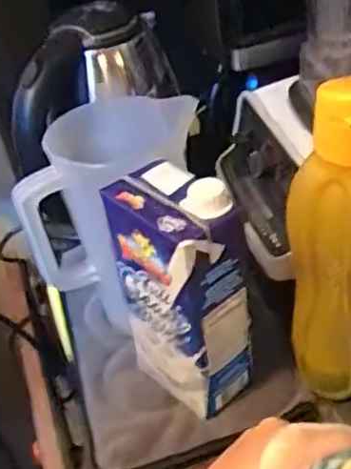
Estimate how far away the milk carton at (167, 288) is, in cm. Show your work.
Endpoints: (160, 159), (216, 413)
Real span ≈ 20.2 cm
Span in the image = √((216 - 160)² + (413 - 159)²) = 260 px
Focal length ≈ 620 px
Depth = focal length · real span / span in the image = 620 · 20.2 / 260 = 48.2 cm
